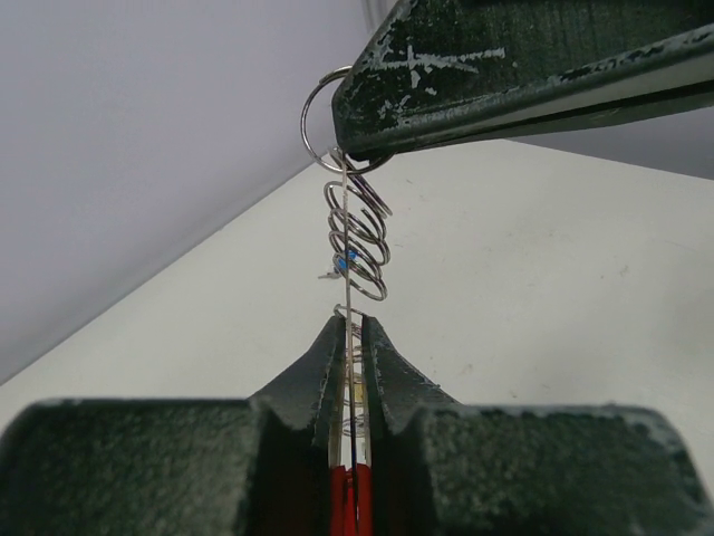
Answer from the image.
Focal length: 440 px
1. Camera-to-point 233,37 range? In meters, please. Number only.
0.65
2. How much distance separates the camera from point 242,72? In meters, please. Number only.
0.67
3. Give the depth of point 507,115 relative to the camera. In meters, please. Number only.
0.08
